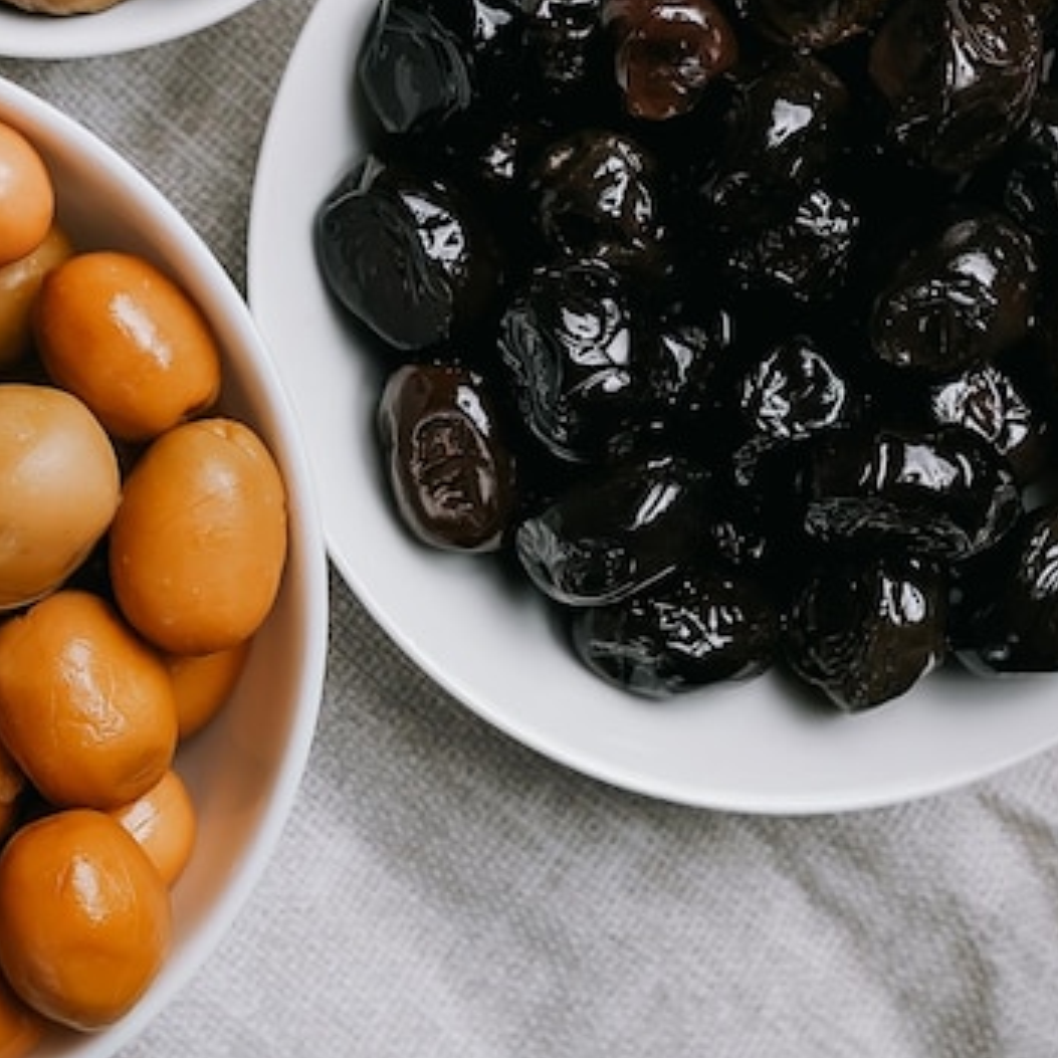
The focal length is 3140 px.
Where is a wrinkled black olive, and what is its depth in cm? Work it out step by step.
Location: (908, 492)
Edge pixels: (809, 483), (1020, 501)
Size in the image = sqrt((1020 - 809)^2 + (501 - 483)^2) = 212 px
Actual size: about 2.3 cm
Depth = focal length * actual size / size in the image = 3140 * 2.3 / 212 = 34.1 cm
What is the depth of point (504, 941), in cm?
39.1
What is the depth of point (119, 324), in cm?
32.4
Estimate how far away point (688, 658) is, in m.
0.36
